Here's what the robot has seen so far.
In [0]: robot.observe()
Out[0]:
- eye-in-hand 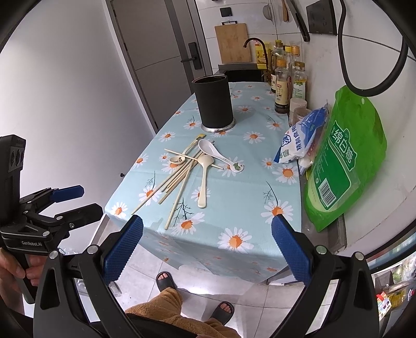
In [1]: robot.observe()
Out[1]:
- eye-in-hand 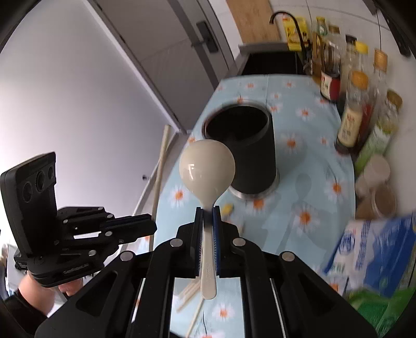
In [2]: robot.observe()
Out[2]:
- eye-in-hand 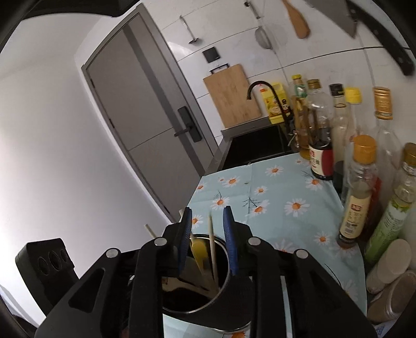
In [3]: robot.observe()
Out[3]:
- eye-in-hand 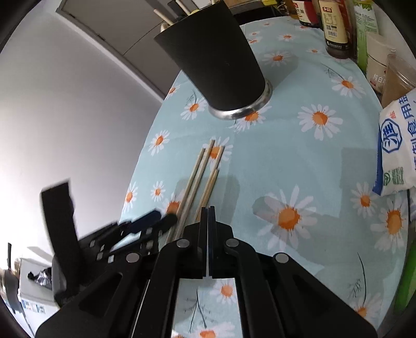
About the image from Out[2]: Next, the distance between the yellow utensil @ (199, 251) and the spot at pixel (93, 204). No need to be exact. Measured in 3D, the distance from the yellow utensil @ (199, 251) to the spot at pixel (93, 204) is 1.37 m.
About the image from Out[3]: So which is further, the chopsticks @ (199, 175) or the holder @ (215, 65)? Between the chopsticks @ (199, 175) and the holder @ (215, 65), the one lying at greater depth is the chopsticks.
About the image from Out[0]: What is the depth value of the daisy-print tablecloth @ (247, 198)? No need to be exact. The estimated depth of the daisy-print tablecloth @ (247, 198) from the camera is 0.32 m.
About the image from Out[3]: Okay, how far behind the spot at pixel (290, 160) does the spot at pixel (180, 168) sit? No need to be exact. The depth of the spot at pixel (180, 168) exceeds that of the spot at pixel (290, 160) by 0.09 m.
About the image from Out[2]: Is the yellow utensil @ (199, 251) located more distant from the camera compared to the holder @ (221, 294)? yes
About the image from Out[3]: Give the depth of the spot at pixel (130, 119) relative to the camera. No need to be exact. The picture puts the spot at pixel (130, 119) at a depth of 1.39 m.
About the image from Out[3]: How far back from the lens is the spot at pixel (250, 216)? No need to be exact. The z-distance from the camera to the spot at pixel (250, 216) is 0.17 m.
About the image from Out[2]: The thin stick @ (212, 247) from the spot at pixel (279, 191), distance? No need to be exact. The distance of the thin stick @ (212, 247) from the spot at pixel (279, 191) is about 0.31 m.
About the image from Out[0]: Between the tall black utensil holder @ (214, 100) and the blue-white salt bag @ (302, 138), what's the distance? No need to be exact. The distance from the tall black utensil holder @ (214, 100) to the blue-white salt bag @ (302, 138) is 0.26 m.
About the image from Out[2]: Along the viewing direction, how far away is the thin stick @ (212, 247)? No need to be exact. The thin stick @ (212, 247) has a depth from the camera of 0.17 m.
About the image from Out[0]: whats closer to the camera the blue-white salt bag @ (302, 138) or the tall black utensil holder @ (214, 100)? Between the tall black utensil holder @ (214, 100) and the blue-white salt bag @ (302, 138), the nearer to the camera turns out to be the blue-white salt bag.
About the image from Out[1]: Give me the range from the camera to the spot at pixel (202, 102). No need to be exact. The z-distance from the camera to the spot at pixel (202, 102) is 1.47 m.
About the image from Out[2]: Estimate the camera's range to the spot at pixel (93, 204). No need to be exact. The distance from the camera to the spot at pixel (93, 204) comes out to 1.12 m.
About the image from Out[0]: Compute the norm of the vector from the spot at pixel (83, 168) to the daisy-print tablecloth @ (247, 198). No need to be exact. The distance of the spot at pixel (83, 168) from the daisy-print tablecloth @ (247, 198) is about 1.49 m.
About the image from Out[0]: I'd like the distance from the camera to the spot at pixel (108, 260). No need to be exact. The depth of the spot at pixel (108, 260) is 0.06 m.
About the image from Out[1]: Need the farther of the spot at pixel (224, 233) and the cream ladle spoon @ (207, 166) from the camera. Of the two, the spot at pixel (224, 233) and the cream ladle spoon @ (207, 166), the farther is the cream ladle spoon @ (207, 166).
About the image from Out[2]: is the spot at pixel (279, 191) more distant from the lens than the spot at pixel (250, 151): no
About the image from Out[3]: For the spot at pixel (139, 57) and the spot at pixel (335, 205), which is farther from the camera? Of the pair the spot at pixel (139, 57) and the spot at pixel (335, 205), the one farther out is the spot at pixel (139, 57).
